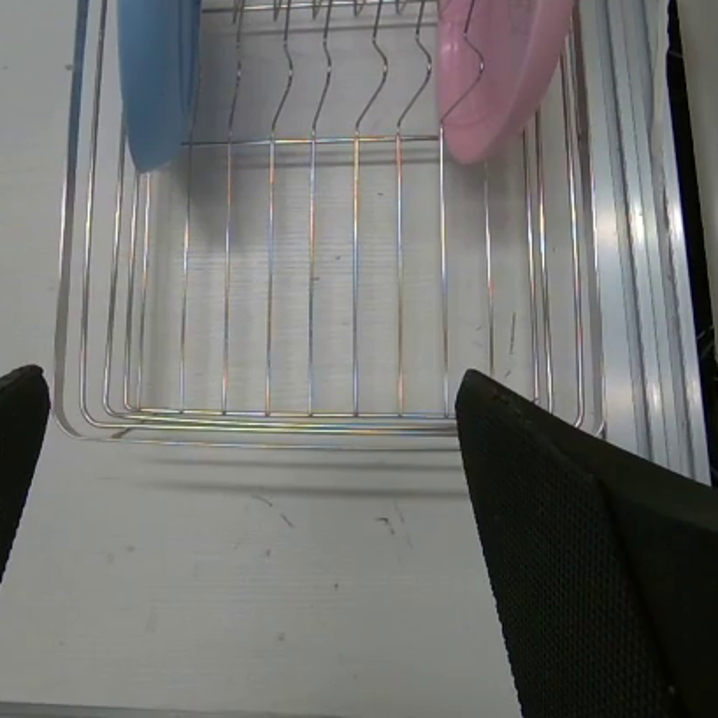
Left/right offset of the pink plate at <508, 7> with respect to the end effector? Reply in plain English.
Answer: It comes to 140 mm right.
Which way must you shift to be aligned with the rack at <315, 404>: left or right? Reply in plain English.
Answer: I'd say right.
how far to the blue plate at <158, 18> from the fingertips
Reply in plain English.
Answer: About 265 mm from the blue plate at <158, 18>.
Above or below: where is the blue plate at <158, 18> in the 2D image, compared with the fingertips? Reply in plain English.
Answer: The blue plate at <158, 18> appears above the fingertips in the 2D image.
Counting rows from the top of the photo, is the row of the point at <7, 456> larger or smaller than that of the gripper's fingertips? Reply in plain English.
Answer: The row number is larger for the point at <7, 456>.
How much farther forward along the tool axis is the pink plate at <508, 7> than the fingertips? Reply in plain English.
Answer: 312 mm more.
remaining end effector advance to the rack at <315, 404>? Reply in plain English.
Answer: Roughly 173 mm.
